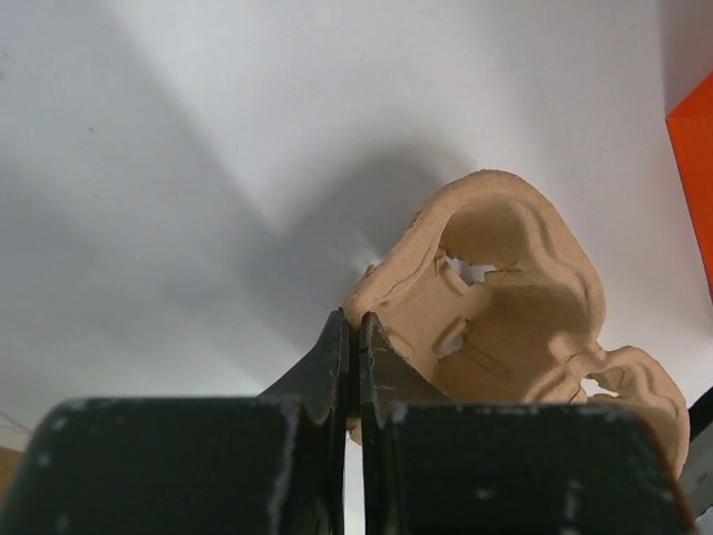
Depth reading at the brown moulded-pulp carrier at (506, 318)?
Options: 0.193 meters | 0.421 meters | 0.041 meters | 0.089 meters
0.193 meters
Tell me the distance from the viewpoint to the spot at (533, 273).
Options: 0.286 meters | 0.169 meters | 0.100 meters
0.169 meters
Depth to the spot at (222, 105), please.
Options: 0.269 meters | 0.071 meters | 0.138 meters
0.138 meters
